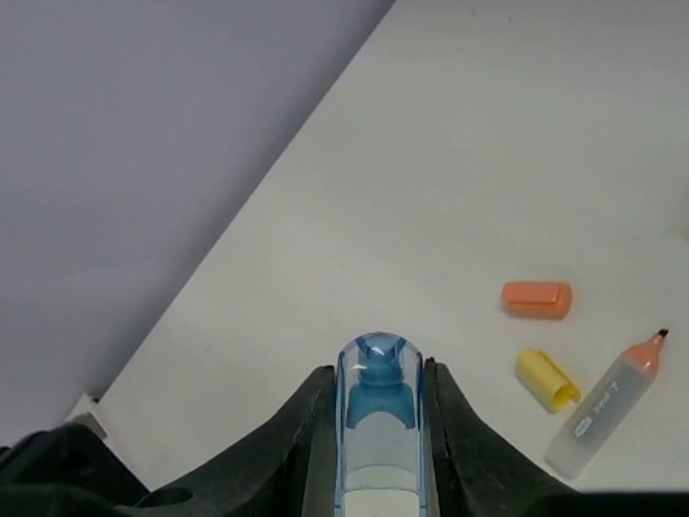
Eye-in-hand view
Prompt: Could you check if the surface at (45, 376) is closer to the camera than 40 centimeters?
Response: No

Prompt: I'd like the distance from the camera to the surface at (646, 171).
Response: I'd estimate 41.0 centimeters.

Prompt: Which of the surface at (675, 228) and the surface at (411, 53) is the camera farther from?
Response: The surface at (411, 53) lies farther out.

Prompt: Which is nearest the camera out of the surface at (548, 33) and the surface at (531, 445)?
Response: The surface at (531, 445).

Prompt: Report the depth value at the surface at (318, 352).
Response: 50.7 centimeters.

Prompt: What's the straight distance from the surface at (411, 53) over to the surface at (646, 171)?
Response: Approximately 31.2 centimeters.

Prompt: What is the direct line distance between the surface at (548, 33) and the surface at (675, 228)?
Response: approx 24.5 centimeters

